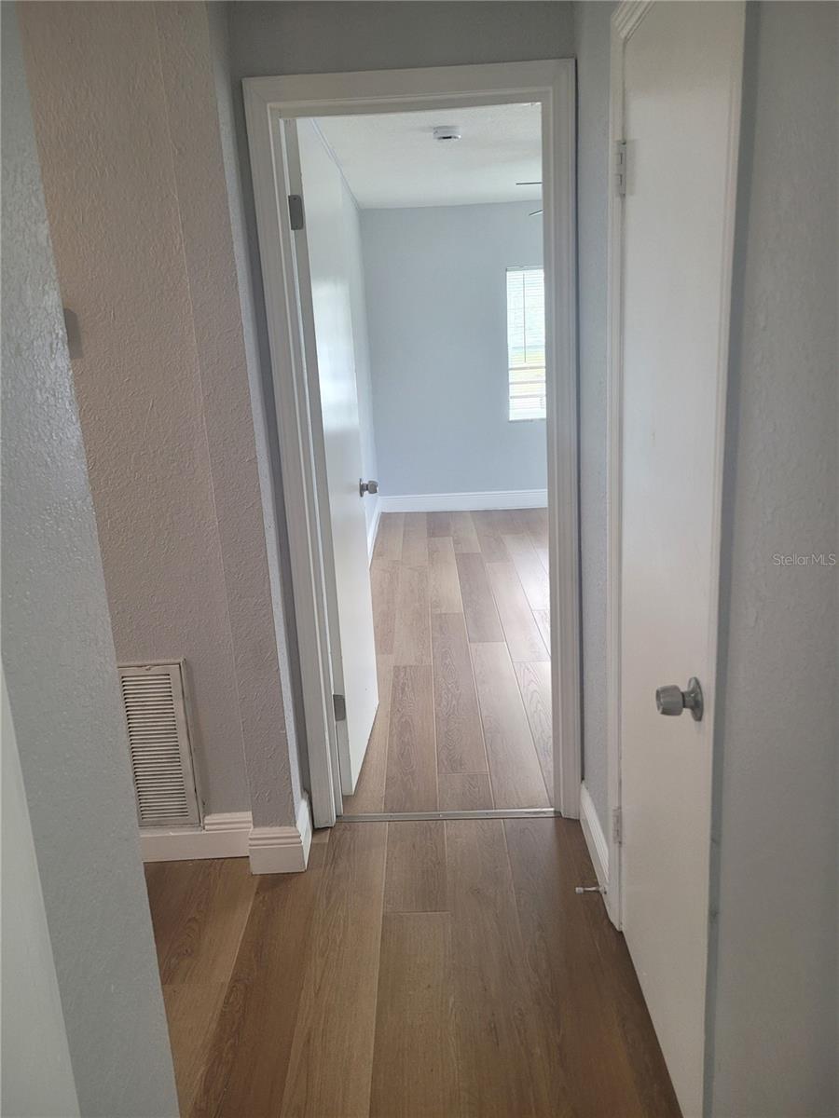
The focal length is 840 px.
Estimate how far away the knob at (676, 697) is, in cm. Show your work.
Opposite edges: (655, 700), (703, 700)
True span ≈ 7.8 cm
Span in the image = 703 − 655 = 48 px
Depth = focal length × true span ÷ span in the image = 840 × 7.8 ÷ 48 = 136.5 cm
